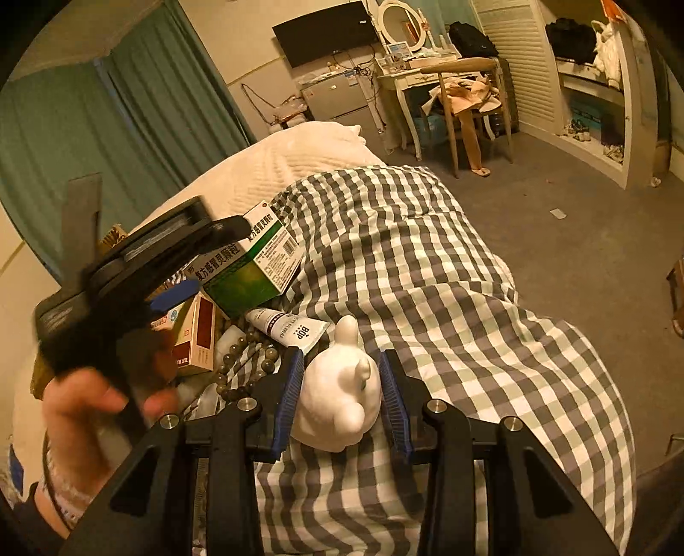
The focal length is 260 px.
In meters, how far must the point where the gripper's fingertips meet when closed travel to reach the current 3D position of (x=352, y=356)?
0.024

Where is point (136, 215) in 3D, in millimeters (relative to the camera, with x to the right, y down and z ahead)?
(-1526, -530, 1475)

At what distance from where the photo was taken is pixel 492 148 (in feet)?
5.064

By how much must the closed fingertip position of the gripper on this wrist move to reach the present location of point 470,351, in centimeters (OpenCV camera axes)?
(8.2, 0.5, 2.2)

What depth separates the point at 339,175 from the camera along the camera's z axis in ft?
1.062

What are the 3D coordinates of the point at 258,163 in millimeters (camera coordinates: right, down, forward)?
(-165, -245, 468)

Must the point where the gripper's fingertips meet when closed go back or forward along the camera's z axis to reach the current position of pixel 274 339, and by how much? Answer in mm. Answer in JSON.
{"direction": "forward", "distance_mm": 91}

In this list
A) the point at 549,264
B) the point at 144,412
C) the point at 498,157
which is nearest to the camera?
the point at 144,412

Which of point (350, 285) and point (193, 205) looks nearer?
point (193, 205)

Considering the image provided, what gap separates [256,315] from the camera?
24.3cm

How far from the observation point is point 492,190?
1.253 m

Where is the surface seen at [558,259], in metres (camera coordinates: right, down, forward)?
(0.906, -0.112, 0.822)

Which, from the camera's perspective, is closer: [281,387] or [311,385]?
[281,387]

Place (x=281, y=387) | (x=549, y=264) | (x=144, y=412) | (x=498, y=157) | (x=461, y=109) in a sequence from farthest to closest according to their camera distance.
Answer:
(x=498, y=157) → (x=461, y=109) → (x=549, y=264) → (x=144, y=412) → (x=281, y=387)

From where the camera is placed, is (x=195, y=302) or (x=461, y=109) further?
(x=461, y=109)

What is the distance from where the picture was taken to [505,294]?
16.9cm

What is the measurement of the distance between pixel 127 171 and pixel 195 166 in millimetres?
697

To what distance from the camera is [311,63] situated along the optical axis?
1517 millimetres

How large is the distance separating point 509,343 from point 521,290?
89.3 centimetres

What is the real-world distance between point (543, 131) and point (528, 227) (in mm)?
1245

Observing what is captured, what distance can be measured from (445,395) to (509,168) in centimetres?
177.8

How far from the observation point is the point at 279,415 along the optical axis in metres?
0.072

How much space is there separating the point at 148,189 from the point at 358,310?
91.80 inches

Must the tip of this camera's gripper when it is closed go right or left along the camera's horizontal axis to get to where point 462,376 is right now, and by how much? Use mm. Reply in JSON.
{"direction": "right", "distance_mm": 65}

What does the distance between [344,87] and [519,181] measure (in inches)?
51.18

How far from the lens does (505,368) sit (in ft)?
0.417

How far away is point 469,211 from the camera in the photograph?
1215mm
